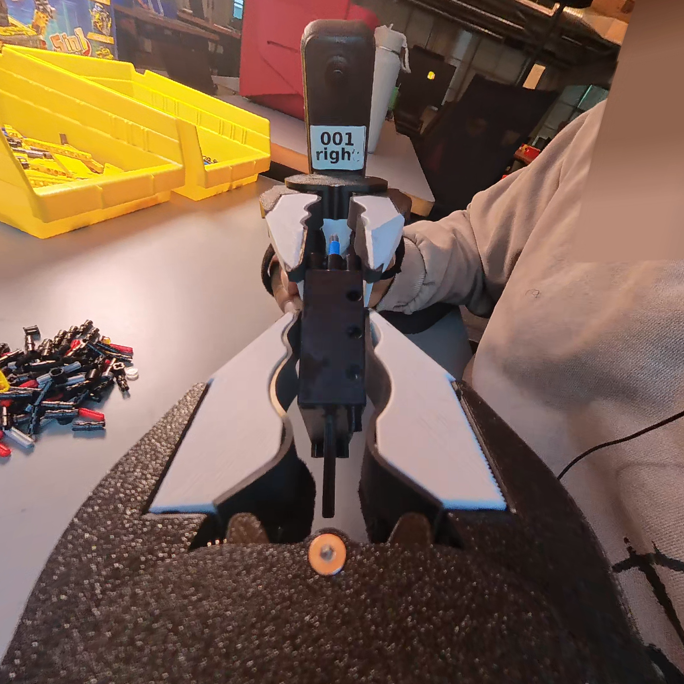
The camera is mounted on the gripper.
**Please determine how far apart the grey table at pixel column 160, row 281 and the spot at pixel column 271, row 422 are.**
approx 0.307 metres

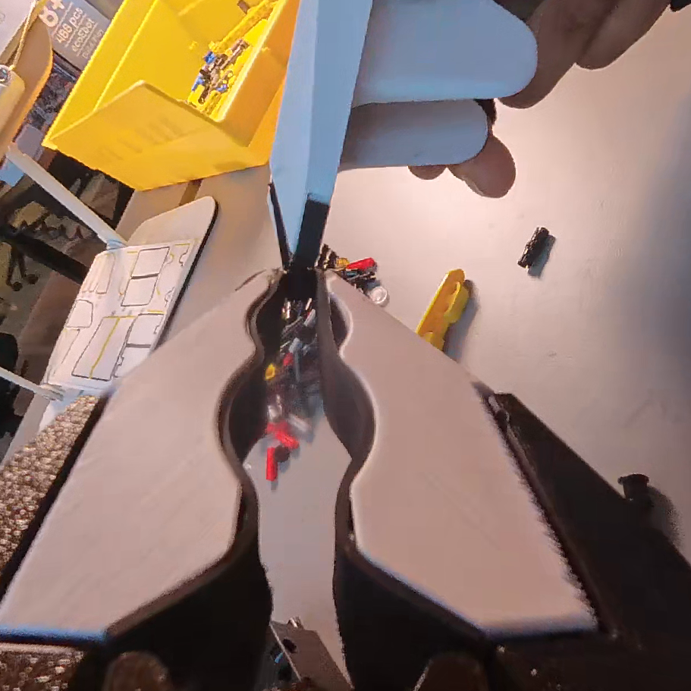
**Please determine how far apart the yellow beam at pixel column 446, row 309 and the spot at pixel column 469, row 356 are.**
approx 0.022 metres

